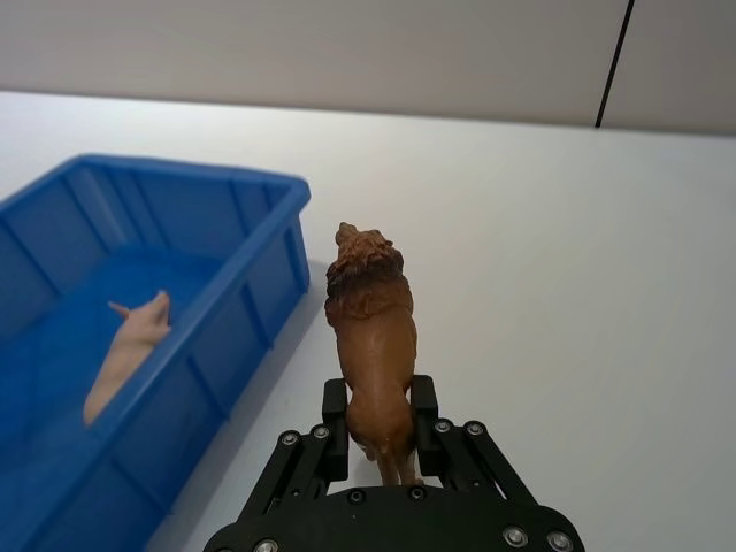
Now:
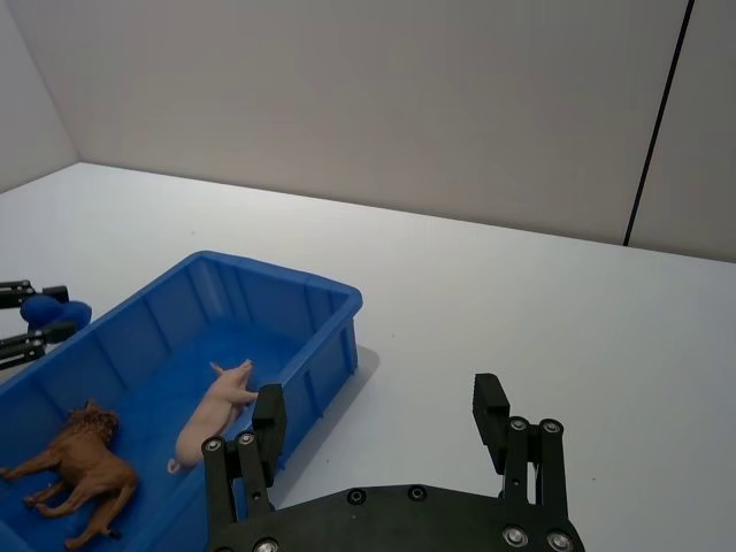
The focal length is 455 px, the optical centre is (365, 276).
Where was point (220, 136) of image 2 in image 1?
[102, 32]
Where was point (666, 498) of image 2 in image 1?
[701, 388]
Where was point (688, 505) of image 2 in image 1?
[727, 392]
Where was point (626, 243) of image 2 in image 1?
[598, 125]
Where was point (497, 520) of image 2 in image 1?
on the gripper
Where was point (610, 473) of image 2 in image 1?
[633, 369]
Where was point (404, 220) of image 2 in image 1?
[344, 120]
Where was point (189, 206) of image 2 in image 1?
[73, 125]
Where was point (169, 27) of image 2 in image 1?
out of view
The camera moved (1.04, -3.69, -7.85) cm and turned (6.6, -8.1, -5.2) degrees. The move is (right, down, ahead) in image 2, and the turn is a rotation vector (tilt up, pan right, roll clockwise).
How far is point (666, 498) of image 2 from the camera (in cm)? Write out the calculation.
In image 1: (701, 388)
Lens distortion: small
Without the rotation = (701, 388) rotated by (-6.6, 8.1, 5.2) degrees = (815, 504)
Disparity in x = 815 - 666 = 149 px
Pixels from centre = 815 - 365 = 450 px
Depth = (focal length × move right - pixels from centre × move ahead) / disparity = (455 × 1.04 - 450 × (-7.85)) / 149 = (473.2 - (-3532.5)) / 149 = 4005.7 / 149 = 26.9 cm
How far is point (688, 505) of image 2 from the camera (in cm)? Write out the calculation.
In image 1: (727, 392)
Lens distortion: small
Without the rotation = (727, 392) rotated by (-6.6, 8.1, 5.2) degrees = (850, 513)
Disparity in x = 850 - 688 = 162 px
Pixels from centre = 850 - 365 = 485 px
Depth = (focal length × move right - pixels from centre × move ahead) / disparity = (455 × 1.04 - 485 × (-7.85)) / 162 = (473.2 - (-3807.25)) / 162 = 4280.45 / 162 = 26.4 cm
